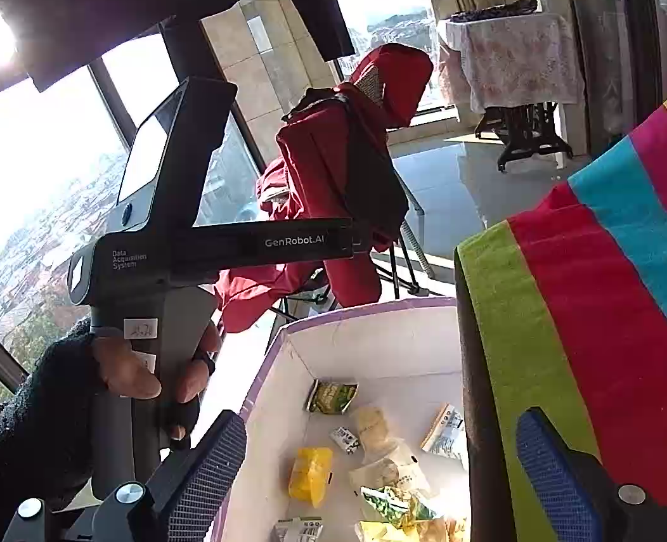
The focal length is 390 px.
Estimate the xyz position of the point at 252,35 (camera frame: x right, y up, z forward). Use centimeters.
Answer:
(-40.3, 109.2, 154.8)

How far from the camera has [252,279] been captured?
3.156 feet

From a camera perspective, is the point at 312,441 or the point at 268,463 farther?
the point at 312,441

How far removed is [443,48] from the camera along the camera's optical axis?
1.89m

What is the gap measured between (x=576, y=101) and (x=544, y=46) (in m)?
0.29

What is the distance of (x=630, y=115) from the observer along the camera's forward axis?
1.30 meters

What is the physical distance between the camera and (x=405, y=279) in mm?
1286

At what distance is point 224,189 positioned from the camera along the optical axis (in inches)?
71.94

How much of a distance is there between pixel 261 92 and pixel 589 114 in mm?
1577

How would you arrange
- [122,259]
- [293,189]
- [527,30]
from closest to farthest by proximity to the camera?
[122,259], [293,189], [527,30]

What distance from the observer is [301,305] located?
1394 millimetres

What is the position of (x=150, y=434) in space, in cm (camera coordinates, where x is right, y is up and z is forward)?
(-9.7, -8.0, 17.3)

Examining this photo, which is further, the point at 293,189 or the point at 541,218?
the point at 293,189

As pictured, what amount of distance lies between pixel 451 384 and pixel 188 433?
0.35 meters

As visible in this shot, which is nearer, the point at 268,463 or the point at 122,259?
the point at 122,259

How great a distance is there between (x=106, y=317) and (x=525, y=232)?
0.27m

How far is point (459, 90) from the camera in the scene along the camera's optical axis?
212.1cm

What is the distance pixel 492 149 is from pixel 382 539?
2118mm

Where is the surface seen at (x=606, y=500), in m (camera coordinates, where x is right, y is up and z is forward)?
(0.057, -0.048, 0.057)

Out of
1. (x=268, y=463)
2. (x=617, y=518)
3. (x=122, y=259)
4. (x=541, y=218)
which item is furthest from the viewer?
(x=268, y=463)

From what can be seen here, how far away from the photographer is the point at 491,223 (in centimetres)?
146.0

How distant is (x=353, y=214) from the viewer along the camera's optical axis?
0.74 metres

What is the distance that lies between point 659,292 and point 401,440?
32.0 cm
